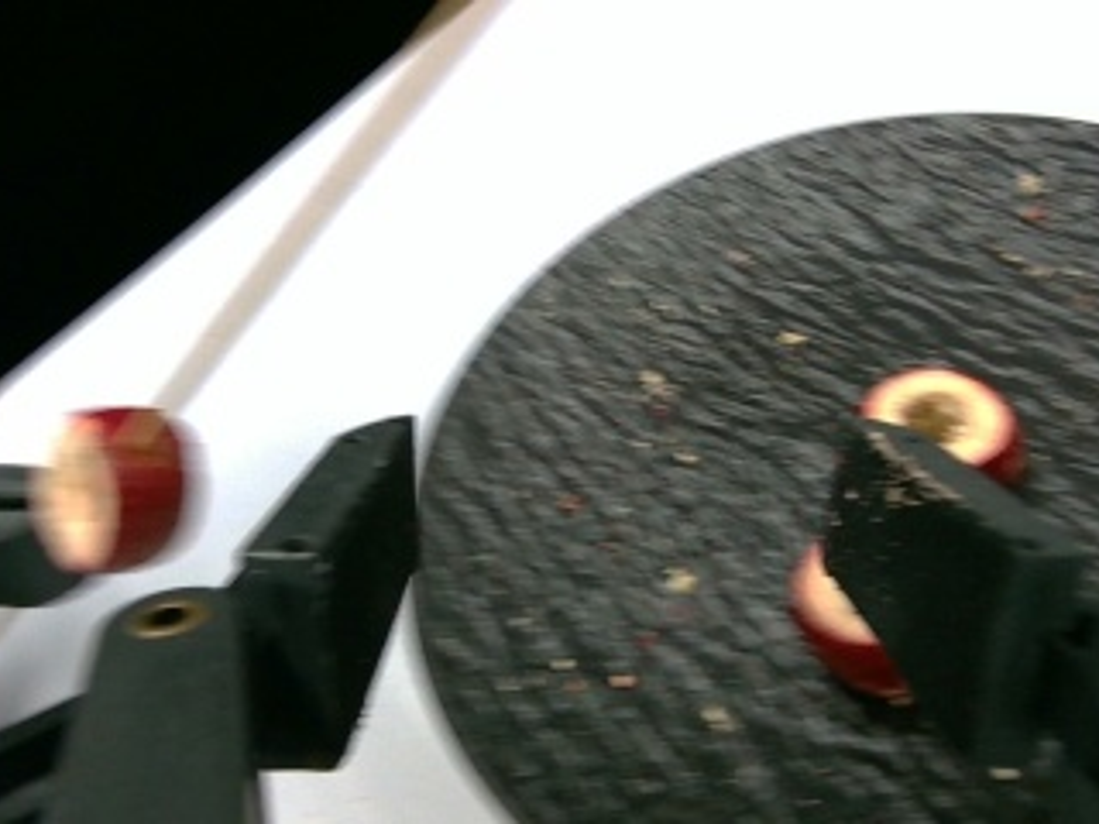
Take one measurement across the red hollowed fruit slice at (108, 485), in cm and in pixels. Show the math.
True size ≈ 2.8 cm
Endpoints: (108, 410), (108, 571)
Apparent size = 571 - 410 = 161 px
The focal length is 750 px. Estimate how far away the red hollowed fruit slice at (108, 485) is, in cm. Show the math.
Distance from the camera = focal length × true size / apparent size = 750 × 2.8 / 161 = 13.0 cm
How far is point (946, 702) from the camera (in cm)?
7.5
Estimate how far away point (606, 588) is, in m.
0.17
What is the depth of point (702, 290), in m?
0.22
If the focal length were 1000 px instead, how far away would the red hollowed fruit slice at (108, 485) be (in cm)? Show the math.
Distance from the camera = focal length × true size / apparent size = 1000 × 2.8 / 161 = 17.4 cm
